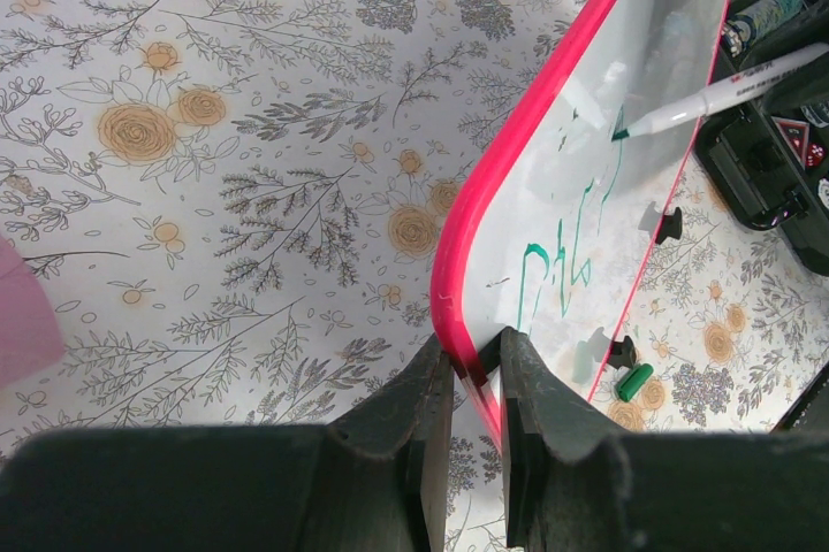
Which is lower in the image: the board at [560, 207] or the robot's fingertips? the robot's fingertips
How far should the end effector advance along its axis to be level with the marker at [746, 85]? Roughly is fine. approx. 0.09 meters
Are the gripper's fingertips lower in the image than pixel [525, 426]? no
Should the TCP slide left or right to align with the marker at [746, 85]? right
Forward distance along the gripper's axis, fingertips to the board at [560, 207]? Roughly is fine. approx. 0.04 meters
